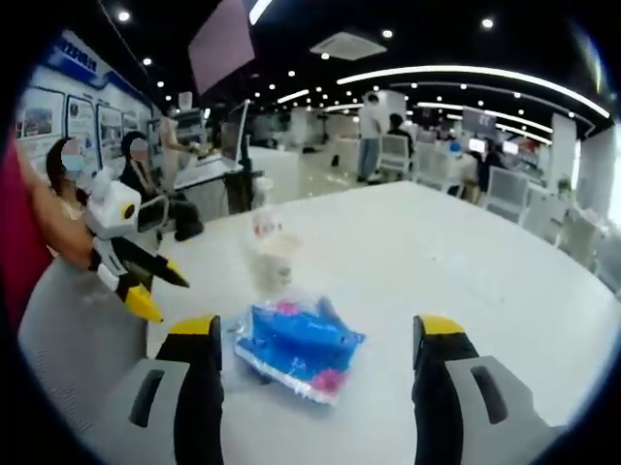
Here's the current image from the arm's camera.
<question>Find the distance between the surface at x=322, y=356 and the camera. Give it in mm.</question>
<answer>184 mm</answer>
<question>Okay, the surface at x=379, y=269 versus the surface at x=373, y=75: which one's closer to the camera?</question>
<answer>the surface at x=379, y=269</answer>
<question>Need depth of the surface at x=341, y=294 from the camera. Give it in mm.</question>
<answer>343 mm</answer>
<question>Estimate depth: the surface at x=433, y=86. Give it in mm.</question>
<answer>3662 mm</answer>
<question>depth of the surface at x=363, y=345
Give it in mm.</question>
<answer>249 mm</answer>
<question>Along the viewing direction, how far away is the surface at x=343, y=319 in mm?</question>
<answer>293 mm</answer>
